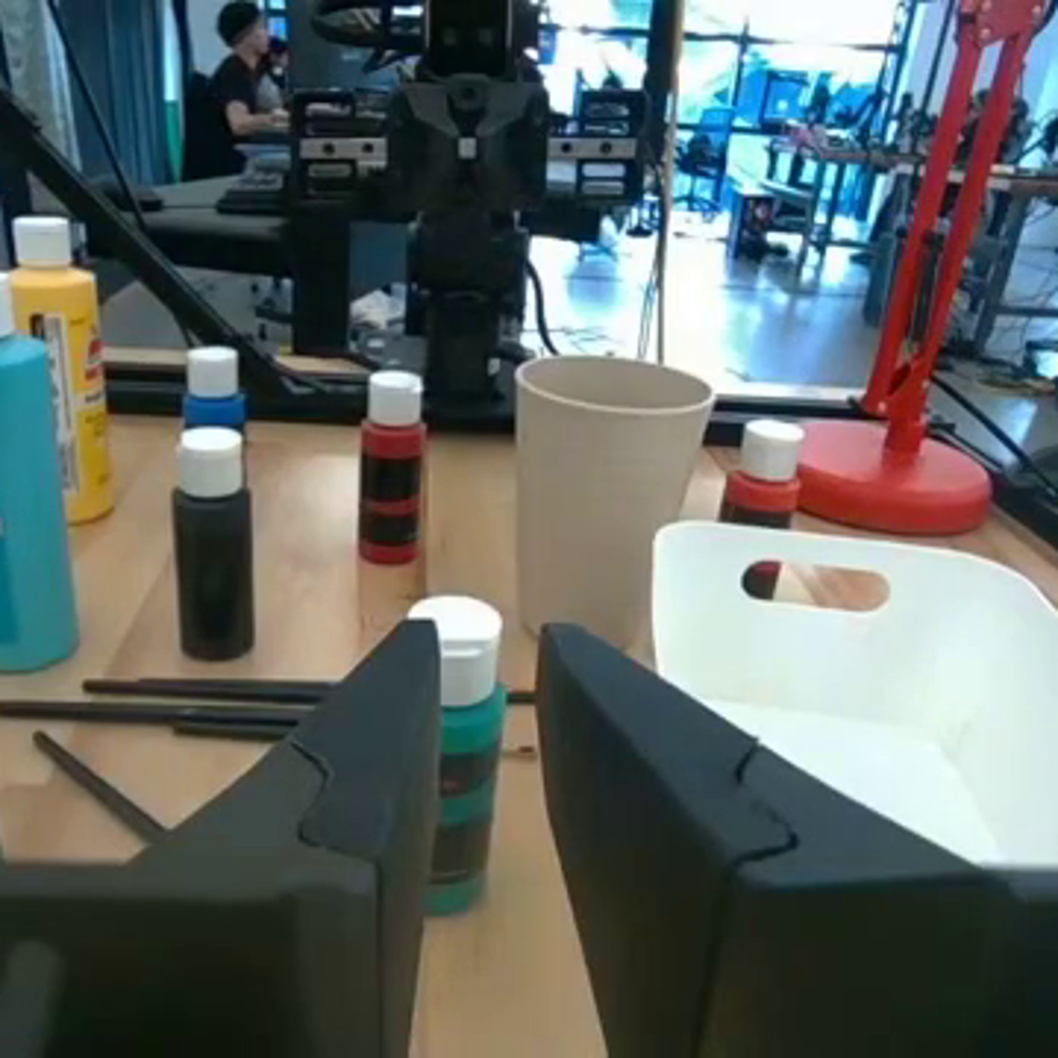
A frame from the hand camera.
<question>If a robot used the black bottle at (207, 498)'s position as its estimate of where the beige cup is, which way would that estimate be off in the image, right or left?</question>
<answer>left</answer>
<question>If this photo were flipped left-to-right, would the beige cup appear to the left or right of the black bottle at (207, 498)?</question>
<answer>left</answer>
